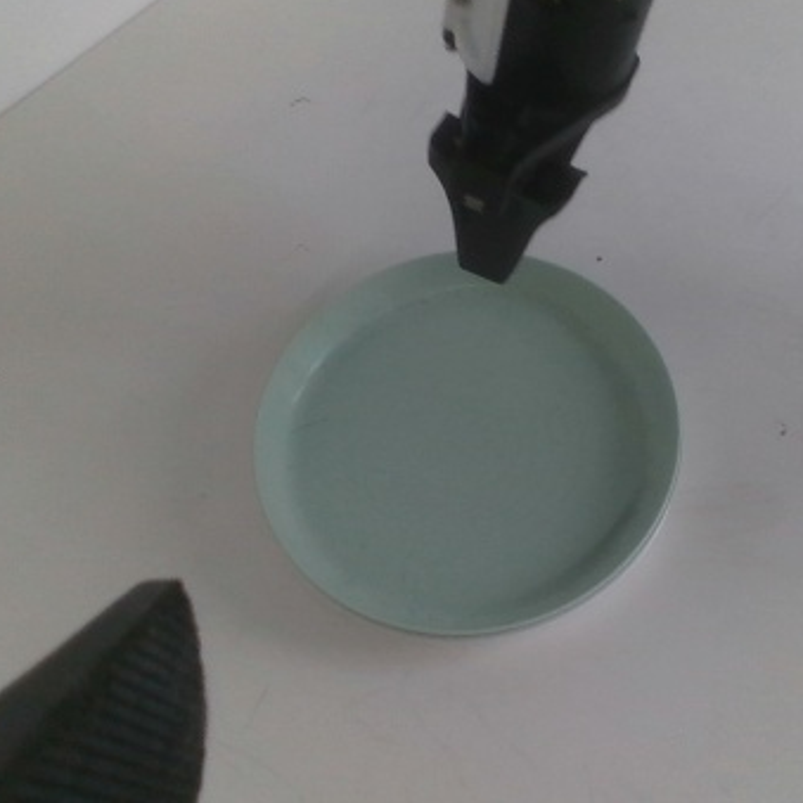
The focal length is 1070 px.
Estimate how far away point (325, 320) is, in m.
0.53
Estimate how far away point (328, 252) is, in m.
0.58
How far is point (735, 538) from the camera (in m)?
0.47
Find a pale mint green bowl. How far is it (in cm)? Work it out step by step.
Position in the image: (470, 410)
Opposite edges: (257, 444), (678, 444)
Size in pixels = 678 - 257 = 421 px
True size ≈ 19.0 cm
Distance = focal length * true size / size in pixels = 1070 * 19.0 / 421 = 48.3 cm
